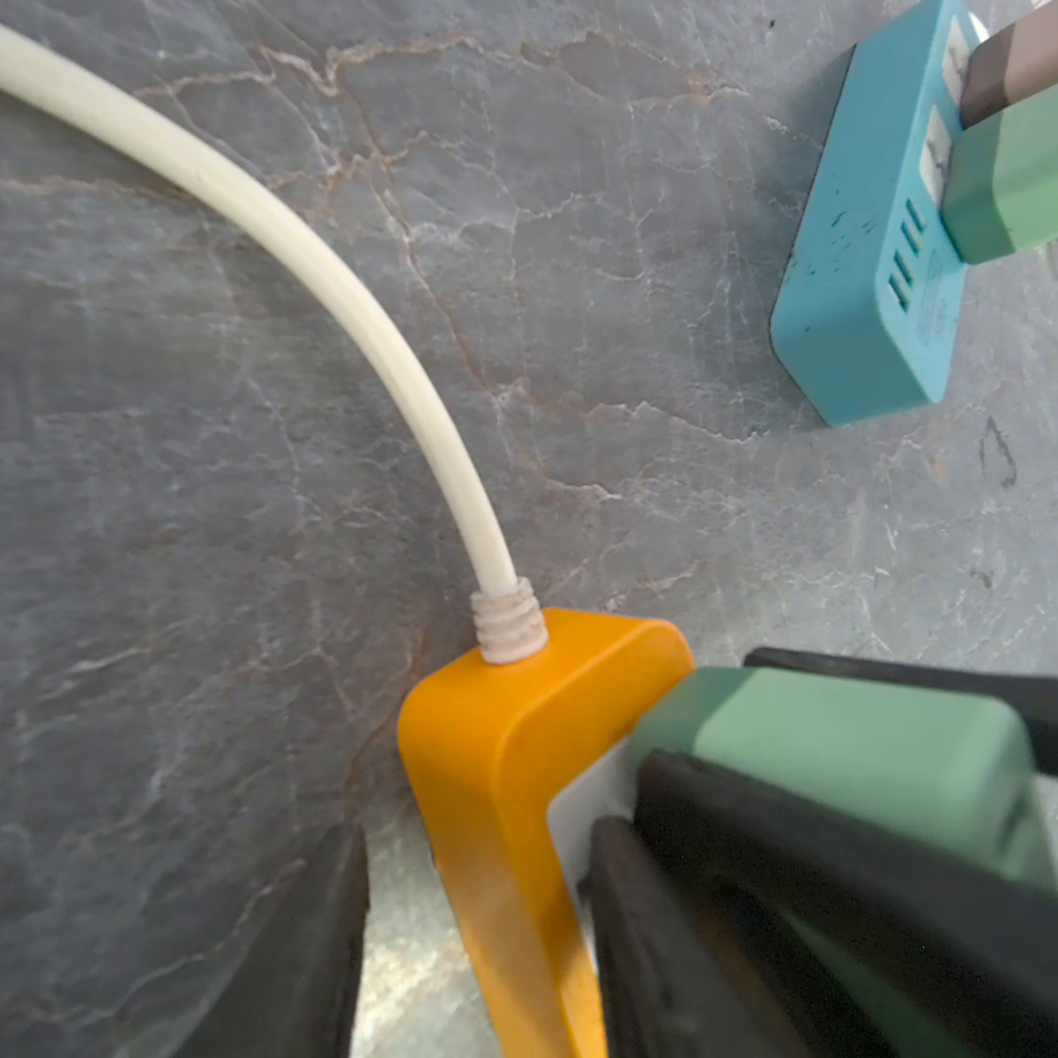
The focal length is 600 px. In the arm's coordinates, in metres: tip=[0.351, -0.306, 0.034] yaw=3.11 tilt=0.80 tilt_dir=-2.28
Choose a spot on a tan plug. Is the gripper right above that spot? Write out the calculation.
Tan plug: at (1055, 45)
Spot straight below the gripper: (461, 863)
Error right in the picture: about 0.200 m
Error up in the picture: about 0.204 m
Picture right, in the arm's axes = (cos(yaw), sin(yaw)) = (cos(3.11), sin(3.11)) = (-1.000, 0.032)
Picture up, in the arm's axes = (-sin(yaw), cos(yaw)) = (-0.032, -1.000)
Move = error right * picture right + error up * picture up = 0.200 * (-1.000, 0.032) + 0.204 * (-0.032, -1.000) = (-0.207, -0.198) m
Goal = tip + move = (0.351, -0.306) + (-0.207, -0.198) = (0.144, -0.504) m
Length of the move = sqrt((-0.207)^2 + (-0.198)^2) = 0.286 m
Lined up (within 0.02 m)? 0.286 >= 0.02, so no
